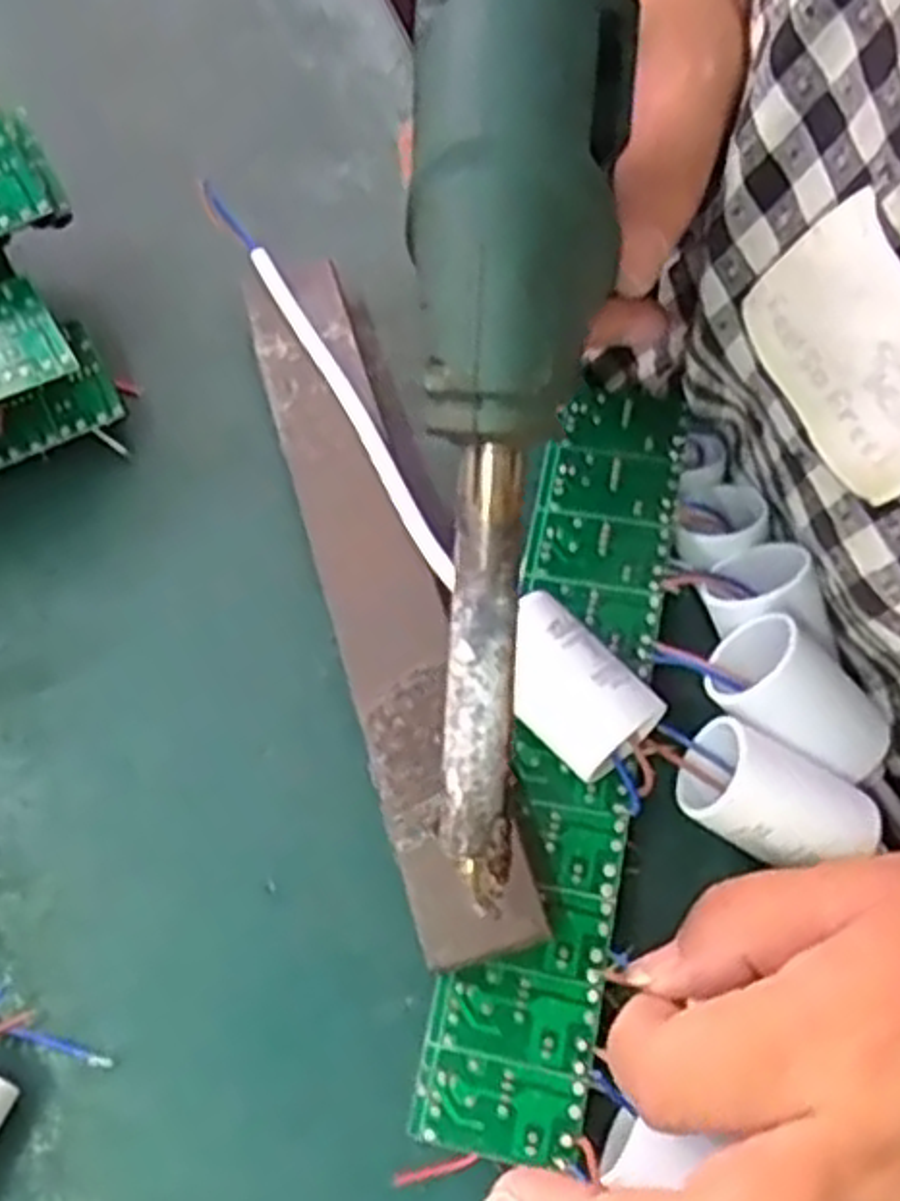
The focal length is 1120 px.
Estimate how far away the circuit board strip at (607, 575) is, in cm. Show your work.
Edges: (632, 392), (488, 1157)
Physical size: about 20.2 cm
Size in pixels = sqrt((632 - 488)^2 + (1157 - 392)^2) = 778 px
Depth = focal length * physical size / size in pixels = 1120 * 20.2 / 778 = 29.1 cm
